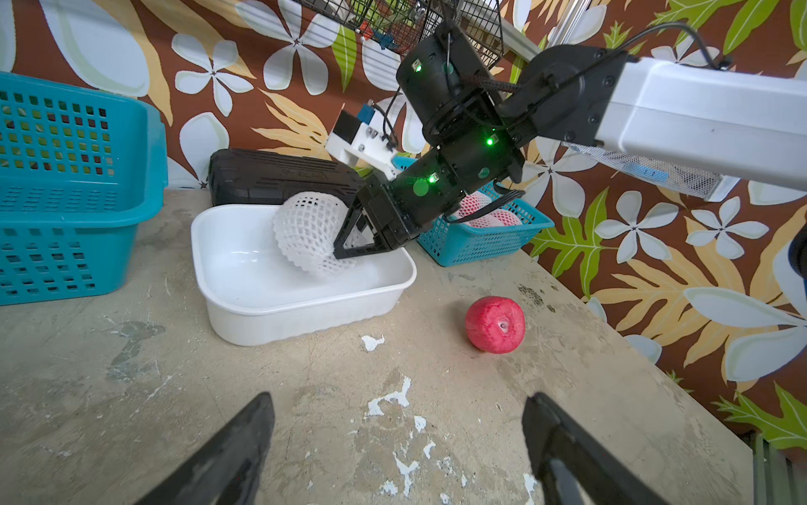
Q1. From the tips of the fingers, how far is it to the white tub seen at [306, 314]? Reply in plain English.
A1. 8.2 inches away.

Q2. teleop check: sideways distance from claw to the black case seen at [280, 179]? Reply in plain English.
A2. From here, 7.1 inches to the left.

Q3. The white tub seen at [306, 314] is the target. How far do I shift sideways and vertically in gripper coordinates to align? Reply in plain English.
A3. The gripper should go 3.7 inches to the left and 3.7 inches down.

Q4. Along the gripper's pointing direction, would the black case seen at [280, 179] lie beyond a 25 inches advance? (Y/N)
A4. N.

